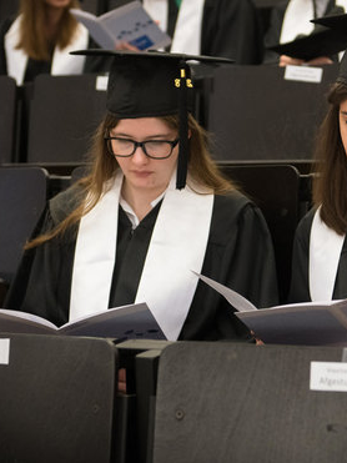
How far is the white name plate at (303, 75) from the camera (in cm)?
369.1
